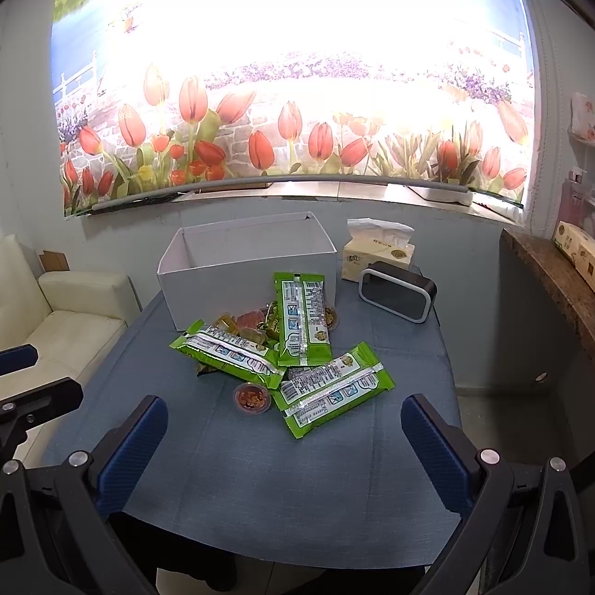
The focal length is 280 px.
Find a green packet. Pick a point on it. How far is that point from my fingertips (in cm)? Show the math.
Where the fingertips would meet: pixel (284, 393), depth ≈ 12.9 cm
Green packet: pixel (252, 362), depth ≈ 35.5 cm
Forward = object depth − fingertip depth = 35.5 − 12.9 = 22.6 cm
Right of the fingertips ≈ -3.9 cm
Down from the fingertips ≈ 2.3 cm
Total distance = √(forward² + right² + down²) = √(22.6² + (-3.9)² + 2.3²) = 23.0 cm
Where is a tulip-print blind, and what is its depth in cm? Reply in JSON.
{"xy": [245, 89], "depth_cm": 49.3}
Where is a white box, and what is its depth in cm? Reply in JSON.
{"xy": [214, 269], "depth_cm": 41.5}
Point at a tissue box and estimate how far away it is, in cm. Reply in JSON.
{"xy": [359, 252], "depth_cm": 52.1}
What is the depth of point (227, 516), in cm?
24.1
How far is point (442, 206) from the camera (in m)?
0.61
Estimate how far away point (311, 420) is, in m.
0.32
